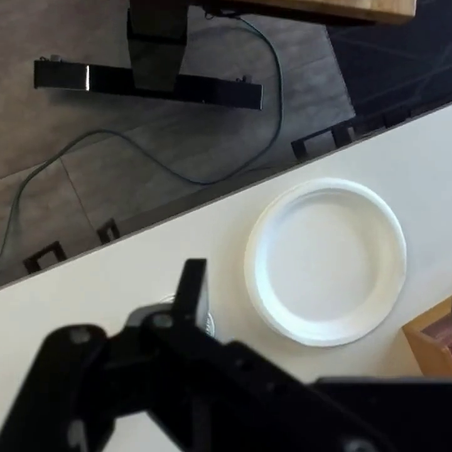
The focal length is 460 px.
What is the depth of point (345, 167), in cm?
63.1
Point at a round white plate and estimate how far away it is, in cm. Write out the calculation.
Position in the image: (325, 247)
Edges: (292, 338), (359, 184)
Size in pixels = sqrt((359 - 292)^2 + (338 - 184)^2) = 168 px
Real size ≈ 22.1 cm
Depth = focal length * real size / size in pixels = 460 * 22.1 / 168 = 60.5 cm
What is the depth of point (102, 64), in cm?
140.4
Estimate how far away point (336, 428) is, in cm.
7.3
